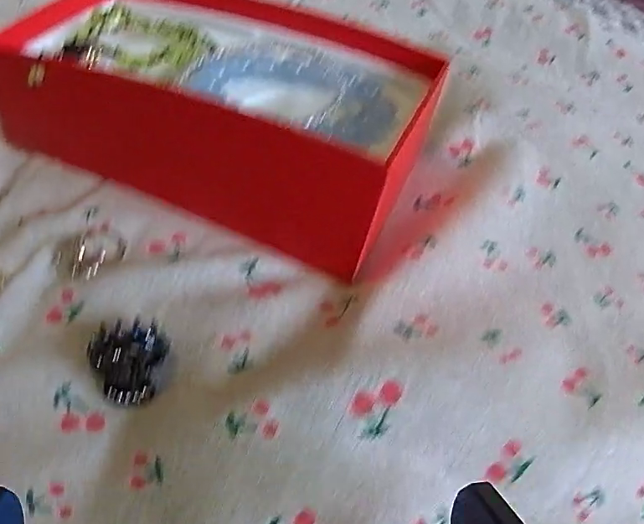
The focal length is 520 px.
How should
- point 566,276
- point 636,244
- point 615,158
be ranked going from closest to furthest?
point 566,276 → point 636,244 → point 615,158

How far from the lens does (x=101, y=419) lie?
137 mm

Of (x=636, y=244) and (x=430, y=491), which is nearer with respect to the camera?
(x=430, y=491)

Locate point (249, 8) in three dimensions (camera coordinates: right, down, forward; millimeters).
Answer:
(-29, -120, 220)

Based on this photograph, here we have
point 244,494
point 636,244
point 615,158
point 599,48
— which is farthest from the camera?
point 599,48

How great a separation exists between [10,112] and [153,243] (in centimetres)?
9.9

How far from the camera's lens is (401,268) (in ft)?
0.601

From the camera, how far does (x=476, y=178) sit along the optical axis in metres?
0.227

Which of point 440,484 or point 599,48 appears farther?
point 599,48

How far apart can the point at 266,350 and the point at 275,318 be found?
1.3cm

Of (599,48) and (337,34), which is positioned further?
(599,48)

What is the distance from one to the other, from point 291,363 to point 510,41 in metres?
0.299

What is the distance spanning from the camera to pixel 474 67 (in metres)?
0.287

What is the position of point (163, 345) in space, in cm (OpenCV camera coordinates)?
(-4.9, 2.5, 15.4)

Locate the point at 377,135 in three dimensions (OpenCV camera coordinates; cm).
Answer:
(2.1, -4.6, 18.4)

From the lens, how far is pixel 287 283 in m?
0.179

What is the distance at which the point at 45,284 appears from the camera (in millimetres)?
163

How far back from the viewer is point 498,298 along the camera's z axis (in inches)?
7.17

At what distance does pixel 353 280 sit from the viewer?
185mm

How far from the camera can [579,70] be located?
12.71 inches

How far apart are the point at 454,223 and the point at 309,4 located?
8.69 inches

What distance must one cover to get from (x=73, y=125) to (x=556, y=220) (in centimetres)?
21.0

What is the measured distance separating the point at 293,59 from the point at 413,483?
0.167 m
